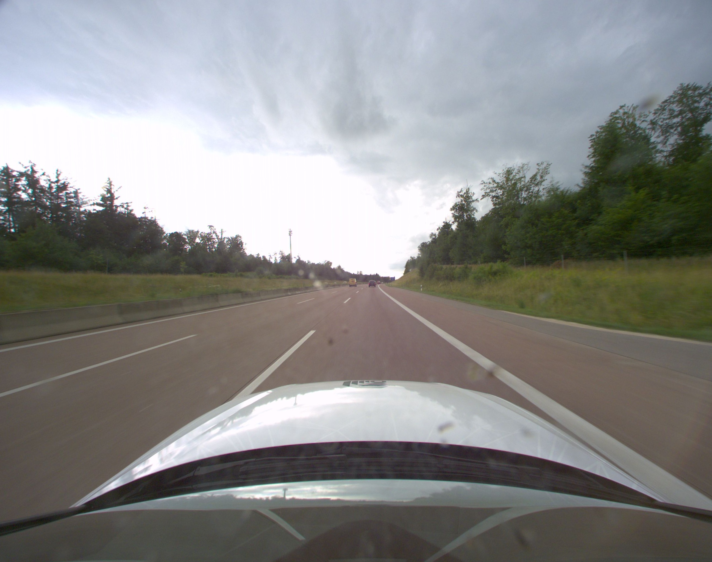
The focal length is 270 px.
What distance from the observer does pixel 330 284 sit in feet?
219

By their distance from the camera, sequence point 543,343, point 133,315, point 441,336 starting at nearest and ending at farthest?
point 543,343
point 441,336
point 133,315

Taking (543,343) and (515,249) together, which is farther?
(515,249)

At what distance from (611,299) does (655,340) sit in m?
7.26

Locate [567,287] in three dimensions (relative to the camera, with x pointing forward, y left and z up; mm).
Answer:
(15144, -11766, -464)

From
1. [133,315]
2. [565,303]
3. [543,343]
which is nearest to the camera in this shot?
[543,343]

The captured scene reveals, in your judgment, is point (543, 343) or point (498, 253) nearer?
point (543, 343)

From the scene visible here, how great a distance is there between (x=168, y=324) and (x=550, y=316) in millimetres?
15113

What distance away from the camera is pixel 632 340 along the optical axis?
6.35 meters

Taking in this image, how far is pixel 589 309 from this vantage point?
11797 millimetres

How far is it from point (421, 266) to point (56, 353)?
59.4 m

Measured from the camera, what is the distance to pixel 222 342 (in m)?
6.93

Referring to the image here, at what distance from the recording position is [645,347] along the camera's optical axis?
570cm

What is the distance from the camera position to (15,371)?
489 centimetres

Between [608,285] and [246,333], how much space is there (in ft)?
56.8

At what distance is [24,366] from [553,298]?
19606mm

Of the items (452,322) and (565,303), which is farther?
(565,303)

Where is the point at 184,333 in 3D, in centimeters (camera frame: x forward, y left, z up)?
(822, 546, -166)

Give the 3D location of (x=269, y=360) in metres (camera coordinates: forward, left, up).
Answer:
(5.23, 1.81, -1.57)

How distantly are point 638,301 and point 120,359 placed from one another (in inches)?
654

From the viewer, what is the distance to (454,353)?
18.1ft

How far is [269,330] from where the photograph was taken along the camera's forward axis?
8.57 meters

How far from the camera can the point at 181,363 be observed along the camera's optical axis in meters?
5.16
